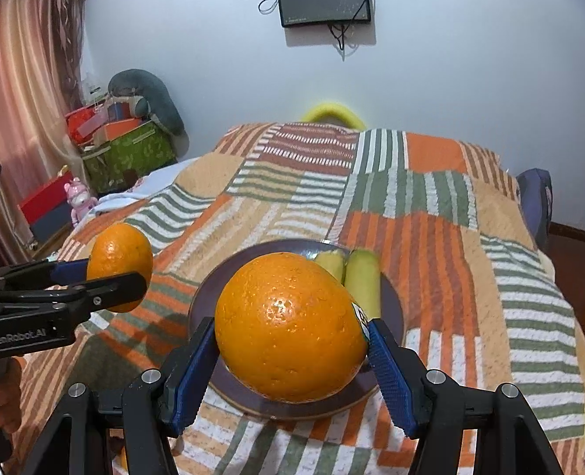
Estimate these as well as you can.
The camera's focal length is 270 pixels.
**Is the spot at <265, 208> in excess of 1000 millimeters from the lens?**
no

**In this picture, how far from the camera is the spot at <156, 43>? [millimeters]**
Maybe 1164 millimeters.

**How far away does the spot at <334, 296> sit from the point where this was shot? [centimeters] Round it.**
10 centimeters, roughly.

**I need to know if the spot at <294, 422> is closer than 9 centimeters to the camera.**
no

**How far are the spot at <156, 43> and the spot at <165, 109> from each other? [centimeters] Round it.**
47 centimeters or so.

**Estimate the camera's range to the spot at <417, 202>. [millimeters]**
360 millimeters or so.

